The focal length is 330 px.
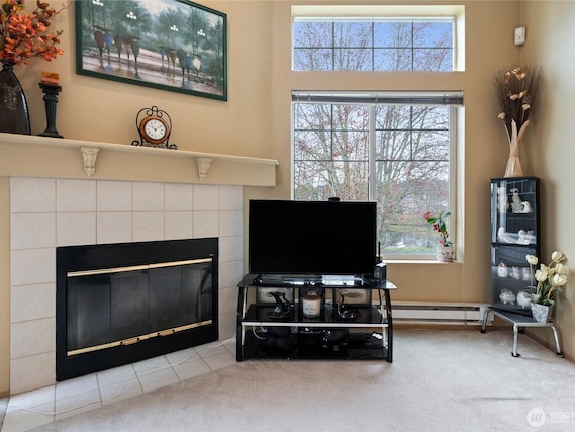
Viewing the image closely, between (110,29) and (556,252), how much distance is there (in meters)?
3.55

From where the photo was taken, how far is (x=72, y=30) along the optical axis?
2.16 meters

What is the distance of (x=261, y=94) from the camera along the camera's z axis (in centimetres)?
288

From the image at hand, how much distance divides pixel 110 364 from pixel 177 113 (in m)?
1.85

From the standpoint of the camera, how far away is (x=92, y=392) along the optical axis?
79.1 inches

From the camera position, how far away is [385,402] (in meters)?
1.86

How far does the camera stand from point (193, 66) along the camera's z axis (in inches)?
102

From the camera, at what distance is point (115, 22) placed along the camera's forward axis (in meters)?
2.29

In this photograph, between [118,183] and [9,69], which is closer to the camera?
[9,69]

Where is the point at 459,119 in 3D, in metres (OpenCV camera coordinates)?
(1.56, -0.87, 2.95)

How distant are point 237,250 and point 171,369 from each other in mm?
1010

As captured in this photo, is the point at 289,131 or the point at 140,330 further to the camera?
the point at 289,131

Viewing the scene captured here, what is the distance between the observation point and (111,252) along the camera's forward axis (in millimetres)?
2293

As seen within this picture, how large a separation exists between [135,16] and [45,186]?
1328 mm

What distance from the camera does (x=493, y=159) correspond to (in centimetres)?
284

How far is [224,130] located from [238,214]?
71 cm

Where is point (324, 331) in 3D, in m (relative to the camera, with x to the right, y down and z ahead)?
(0.31, 0.94, 2.69)

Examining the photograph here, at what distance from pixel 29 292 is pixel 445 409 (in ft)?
8.21

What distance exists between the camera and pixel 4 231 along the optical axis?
6.45ft

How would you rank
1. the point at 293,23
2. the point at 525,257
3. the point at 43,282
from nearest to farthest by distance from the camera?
the point at 43,282 < the point at 525,257 < the point at 293,23

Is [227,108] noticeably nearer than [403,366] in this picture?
No

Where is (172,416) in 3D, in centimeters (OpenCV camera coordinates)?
(-61, 106, 177)

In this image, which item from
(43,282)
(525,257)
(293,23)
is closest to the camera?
(43,282)
